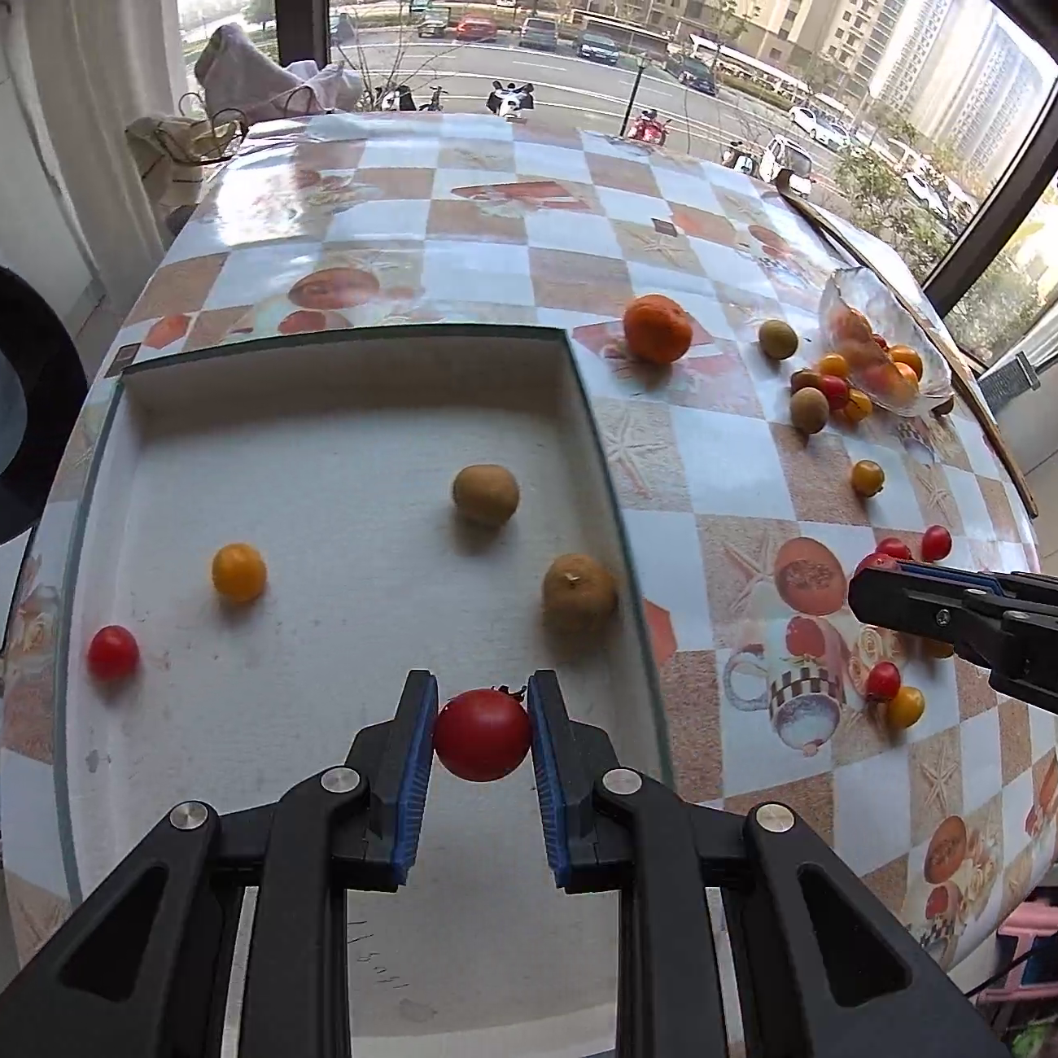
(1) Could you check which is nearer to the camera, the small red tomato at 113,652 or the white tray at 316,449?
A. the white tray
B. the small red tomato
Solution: B
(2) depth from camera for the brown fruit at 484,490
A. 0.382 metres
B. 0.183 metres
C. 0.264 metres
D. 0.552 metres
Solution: B
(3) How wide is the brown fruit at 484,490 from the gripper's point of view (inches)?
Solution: 1.0 inches.
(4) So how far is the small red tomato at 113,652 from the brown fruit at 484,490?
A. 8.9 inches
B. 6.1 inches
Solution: B
